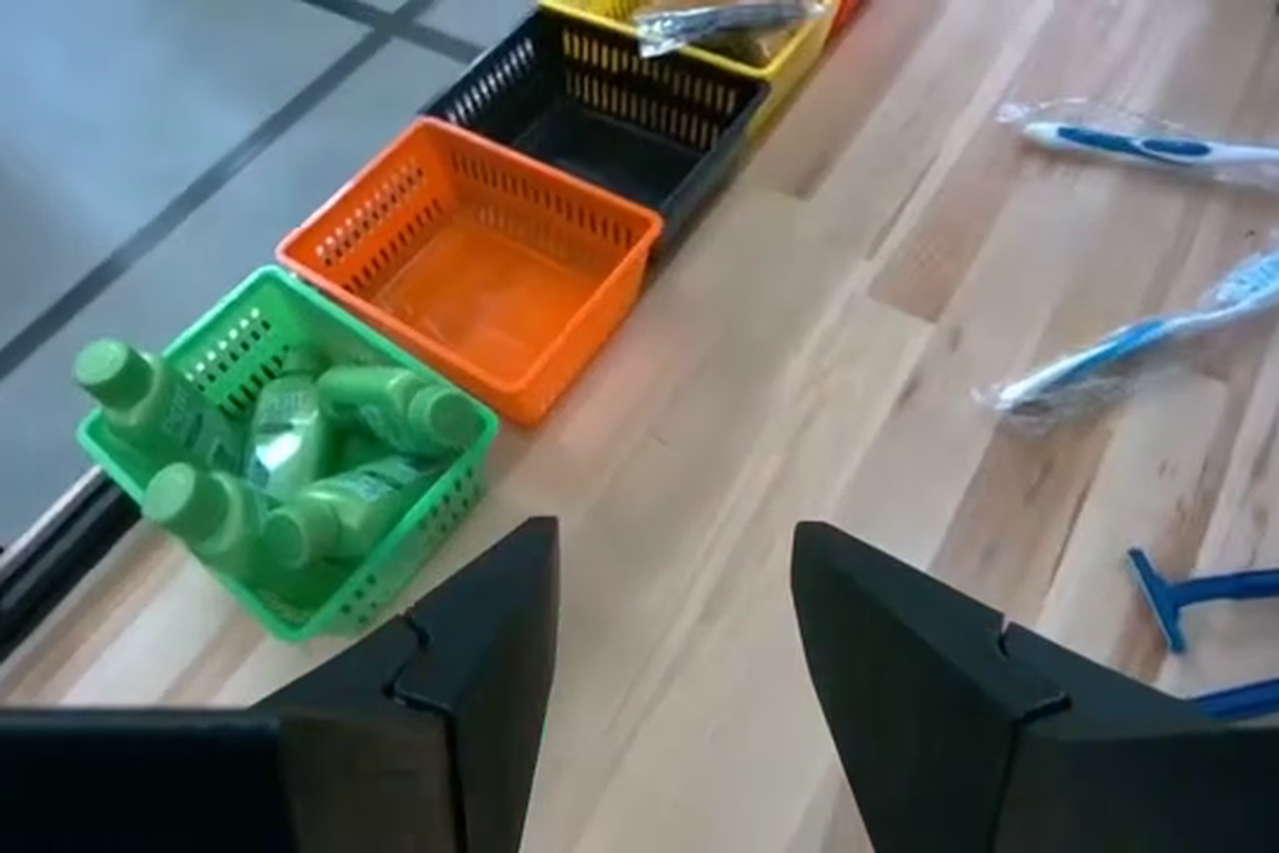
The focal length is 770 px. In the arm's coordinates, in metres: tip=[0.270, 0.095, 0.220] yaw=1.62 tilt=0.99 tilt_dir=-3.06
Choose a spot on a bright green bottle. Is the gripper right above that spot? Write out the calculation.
Bright green bottle: at (344, 512)
Going straight down, the gripper lands at: (666, 829)
Error right in the picture ≈ -0.114 m
Error up in the picture ≈ 0.092 m
Picture right, in the arm's axes = (cos(yaw), sin(yaw)) = (cos(1.62), sin(1.62)) = (-0.049, 0.999)
Picture up, in the arm's axes = (-sin(yaw), cos(yaw)) = (-0.999, -0.049)
Move = error right × picture right + error up × picture up = -0.114 × (-0.049, 0.999) + 0.092 × (-0.999, -0.049) = (-0.086, -0.118) m
Target = tip + move = (0.270, 0.095) + (-0.086, -0.118) = (0.184, -0.023) m
Distance to move = √((-0.086)² + (-0.118)²) = 0.146 m
Lined up (within 0.02 m)? 0.146 ≥ 0.02, so no
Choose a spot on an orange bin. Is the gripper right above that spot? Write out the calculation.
Orange bin: at (479, 252)
Going straight down, the gripper lands at: (666, 829)
Error right in the picture ≈ -0.091 m
Error up in the picture ≈ 0.281 m
Picture right, in the arm's axes = (cos(yaw), sin(yaw)) = (cos(1.62), sin(1.62)) = (-0.049, 0.999)
Picture up, in the arm's axes = (-sin(yaw), cos(yaw)) = (-0.999, -0.049)
Move = error right × picture right + error up × picture up = -0.091 × (-0.049, 0.999) + 0.281 × (-0.999, -0.049) = (-0.276, -0.105) m
Target = tip + move = (0.270, 0.095) + (-0.276, -0.105) = (-0.006, -0.010) m
Distance to move = √((-0.276)² + (-0.105)²) = 0.295 m
Lined up (within 0.02 m)? 0.295 ≥ 0.02, so no
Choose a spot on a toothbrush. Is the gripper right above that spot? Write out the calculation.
Toothbrush: at (1263, 280)
Going straight down, the gripper lands at: (666, 829)
Error right in the picture ≈ 0.285 m
Error up in the picture ≈ 0.216 m
Picture right, in the arm's axes = (cos(yaw), sin(yaw)) = (cos(1.62), sin(1.62)) = (-0.049, 0.999)
Picture up, in the arm's axes = (-sin(yaw), cos(yaw)) = (-0.999, -0.049)
Move = error right × picture right + error up × picture up = 0.285 × (-0.049, 0.999) + 0.216 × (-0.999, -0.049) = (-0.230, 0.274) m
Target = tip + move = (0.270, 0.095) + (-0.230, 0.274) = (0.040, 0.369) m
Distance to move = √((-0.230)² + 0.274²) = 0.358 m
Lined up (within 0.02 m)? 0.358 ≥ 0.02, so no
